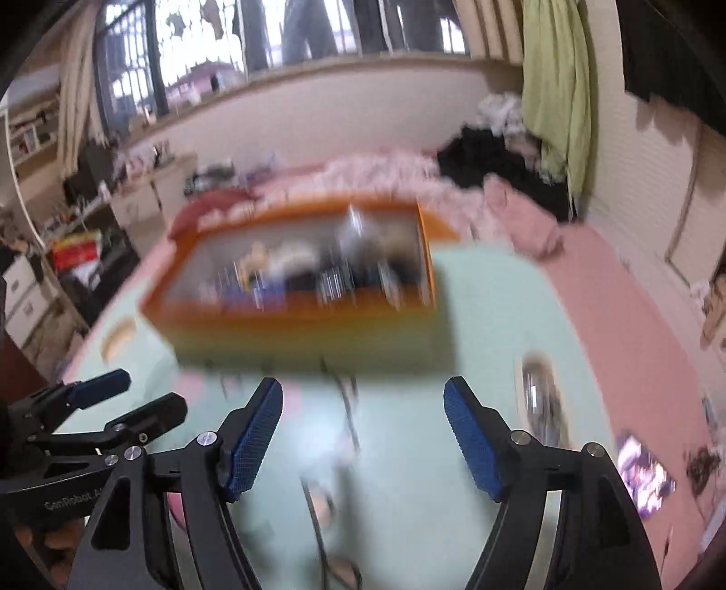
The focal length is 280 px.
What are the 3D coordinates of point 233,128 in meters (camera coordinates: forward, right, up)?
(1.150, -0.691, 0.961)

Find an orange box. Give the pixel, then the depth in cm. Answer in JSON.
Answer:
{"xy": [309, 331], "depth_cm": 18.2}

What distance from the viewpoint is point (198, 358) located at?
227 millimetres

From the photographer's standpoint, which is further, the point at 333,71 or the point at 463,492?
the point at 333,71

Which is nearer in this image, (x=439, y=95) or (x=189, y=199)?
(x=439, y=95)

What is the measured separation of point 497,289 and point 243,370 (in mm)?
235

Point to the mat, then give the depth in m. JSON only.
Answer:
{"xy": [477, 317], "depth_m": 0.219}

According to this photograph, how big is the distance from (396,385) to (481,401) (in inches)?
2.37

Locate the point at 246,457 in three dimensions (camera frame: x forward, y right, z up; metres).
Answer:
(0.069, -0.034, -0.044)

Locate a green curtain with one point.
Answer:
[553,90]

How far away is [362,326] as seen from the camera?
0.175 metres

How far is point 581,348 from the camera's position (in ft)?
0.587

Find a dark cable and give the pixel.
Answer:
(349, 409)

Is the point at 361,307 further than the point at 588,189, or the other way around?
the point at 588,189

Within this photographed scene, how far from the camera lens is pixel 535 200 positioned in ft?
2.494

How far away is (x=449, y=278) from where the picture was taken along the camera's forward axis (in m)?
0.256

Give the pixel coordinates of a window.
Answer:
(203, 41)

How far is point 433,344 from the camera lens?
0.208 m

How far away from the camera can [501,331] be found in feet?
0.674

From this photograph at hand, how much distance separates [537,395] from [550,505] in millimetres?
80

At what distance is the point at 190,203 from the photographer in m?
0.917

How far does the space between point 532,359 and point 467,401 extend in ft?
0.394
